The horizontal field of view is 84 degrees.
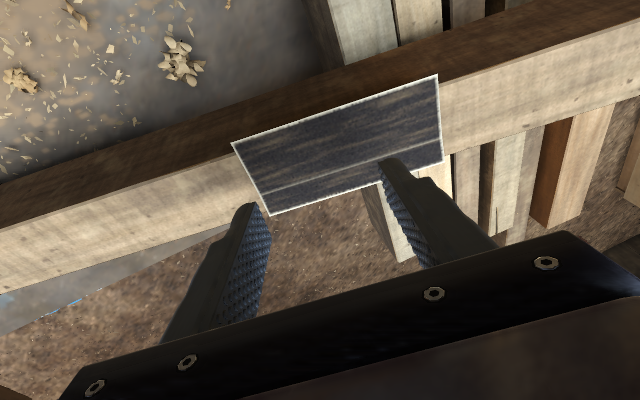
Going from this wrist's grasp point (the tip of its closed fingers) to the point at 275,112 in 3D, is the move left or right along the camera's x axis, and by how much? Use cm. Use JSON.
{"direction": "left", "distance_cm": 3.1}

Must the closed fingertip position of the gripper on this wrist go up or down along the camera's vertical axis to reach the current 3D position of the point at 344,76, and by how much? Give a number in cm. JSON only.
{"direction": "up", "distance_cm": 8.7}

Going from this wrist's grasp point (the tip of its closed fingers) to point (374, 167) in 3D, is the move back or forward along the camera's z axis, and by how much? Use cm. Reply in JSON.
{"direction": "forward", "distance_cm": 4.8}

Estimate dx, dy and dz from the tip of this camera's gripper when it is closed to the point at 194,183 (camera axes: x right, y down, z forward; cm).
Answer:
(-8.1, -1.1, 4.0)

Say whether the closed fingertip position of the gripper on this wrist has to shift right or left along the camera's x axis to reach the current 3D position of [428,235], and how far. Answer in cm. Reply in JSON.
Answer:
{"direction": "right", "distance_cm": 3.1}

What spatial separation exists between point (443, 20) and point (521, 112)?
5.54 inches

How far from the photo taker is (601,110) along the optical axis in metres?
0.400

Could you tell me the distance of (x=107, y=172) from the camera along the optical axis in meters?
0.246

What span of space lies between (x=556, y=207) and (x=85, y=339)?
1.677m

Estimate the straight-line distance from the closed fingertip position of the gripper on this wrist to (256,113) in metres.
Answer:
0.097

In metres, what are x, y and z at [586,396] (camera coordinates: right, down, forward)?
(0.032, 0.023, 0.042)

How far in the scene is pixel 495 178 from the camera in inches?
16.55

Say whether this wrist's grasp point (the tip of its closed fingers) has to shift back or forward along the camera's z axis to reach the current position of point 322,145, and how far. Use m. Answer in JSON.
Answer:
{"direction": "forward", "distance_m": 0.033}

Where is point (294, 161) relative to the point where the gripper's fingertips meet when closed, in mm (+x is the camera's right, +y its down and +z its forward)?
(-18, -25, 38)

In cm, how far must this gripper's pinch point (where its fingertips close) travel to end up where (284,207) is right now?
6.5

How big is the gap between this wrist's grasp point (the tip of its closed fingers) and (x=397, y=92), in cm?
7.8

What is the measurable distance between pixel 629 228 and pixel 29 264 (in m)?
3.117

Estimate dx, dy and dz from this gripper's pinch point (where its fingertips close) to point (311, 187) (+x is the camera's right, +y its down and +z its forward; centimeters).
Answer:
(-0.7, -0.9, 5.2)

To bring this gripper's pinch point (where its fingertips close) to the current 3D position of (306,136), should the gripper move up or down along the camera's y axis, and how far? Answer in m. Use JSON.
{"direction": "up", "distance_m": 0.039}

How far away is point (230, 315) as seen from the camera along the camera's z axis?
0.114 m
